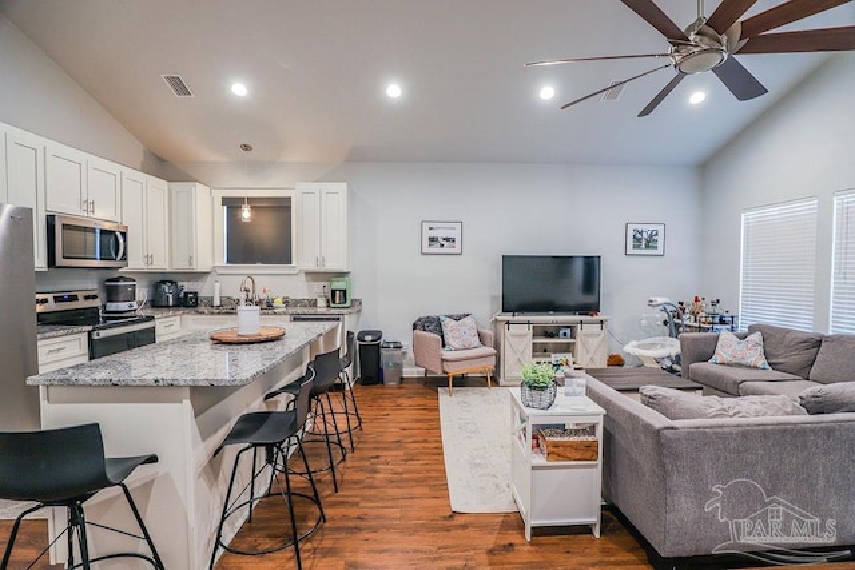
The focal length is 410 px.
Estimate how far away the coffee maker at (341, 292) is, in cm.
510.2
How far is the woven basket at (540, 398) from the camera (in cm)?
226.6
